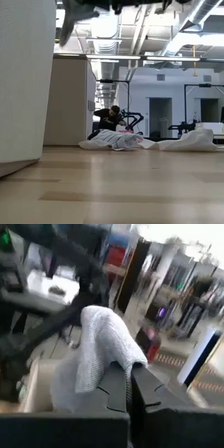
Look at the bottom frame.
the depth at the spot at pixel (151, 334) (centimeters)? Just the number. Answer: 287.0
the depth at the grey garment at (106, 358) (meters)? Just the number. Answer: 0.108
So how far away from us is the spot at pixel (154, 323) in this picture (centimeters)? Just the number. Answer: 437.1
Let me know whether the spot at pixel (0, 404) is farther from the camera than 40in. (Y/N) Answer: N
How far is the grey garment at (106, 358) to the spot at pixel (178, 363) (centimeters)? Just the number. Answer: 316.4
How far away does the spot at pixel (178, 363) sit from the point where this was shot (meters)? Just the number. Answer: 3.090
